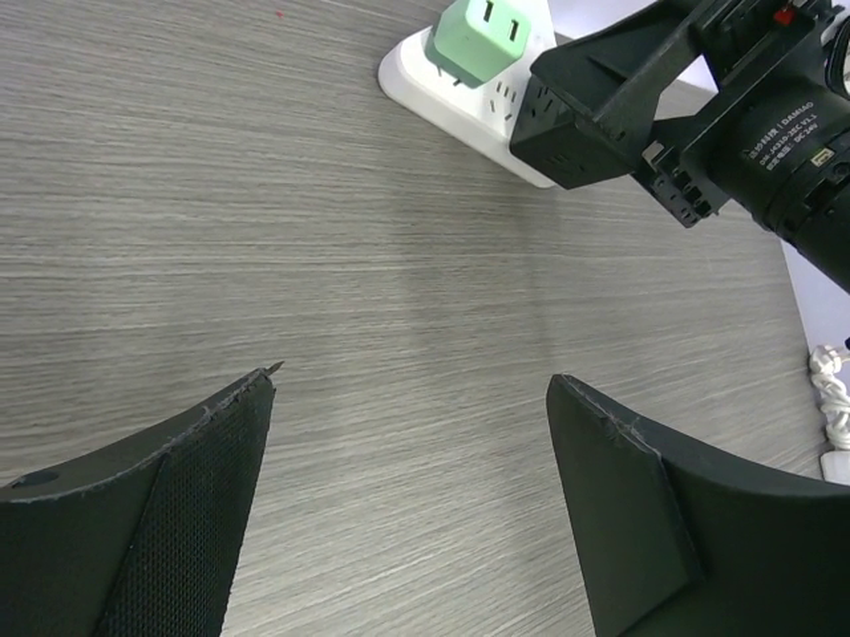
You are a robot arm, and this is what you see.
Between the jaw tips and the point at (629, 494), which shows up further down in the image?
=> the point at (629, 494)
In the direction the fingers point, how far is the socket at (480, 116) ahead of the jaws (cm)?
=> 21.8 cm
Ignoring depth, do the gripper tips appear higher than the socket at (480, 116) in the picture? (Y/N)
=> N
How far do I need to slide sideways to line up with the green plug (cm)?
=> right by 3.3 cm
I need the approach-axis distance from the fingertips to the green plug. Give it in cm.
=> 20.4 cm
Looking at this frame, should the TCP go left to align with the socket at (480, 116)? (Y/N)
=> N
